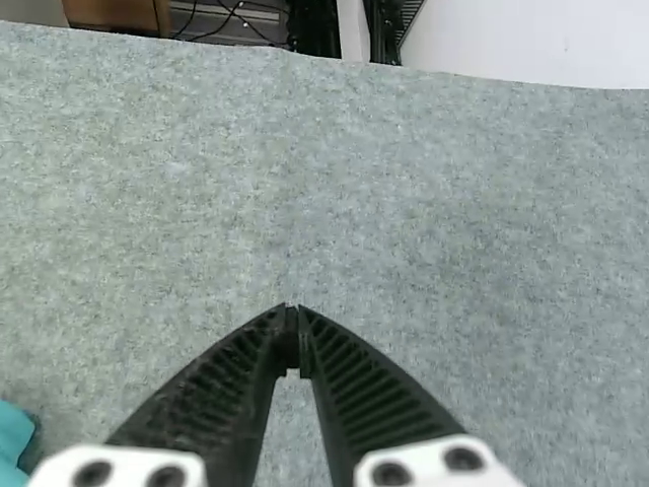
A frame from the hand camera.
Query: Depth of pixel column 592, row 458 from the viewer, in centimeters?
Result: Its depth is about 29.7 cm.
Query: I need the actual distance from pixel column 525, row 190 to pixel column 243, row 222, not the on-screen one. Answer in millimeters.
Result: Approximately 209 mm.
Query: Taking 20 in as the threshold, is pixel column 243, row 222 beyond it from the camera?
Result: no
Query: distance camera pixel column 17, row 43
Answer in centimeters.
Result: It's about 30.2 cm away.
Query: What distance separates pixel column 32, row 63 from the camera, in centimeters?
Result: Depth: 30.1 cm.
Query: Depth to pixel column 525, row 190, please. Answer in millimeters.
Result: About 344 mm.
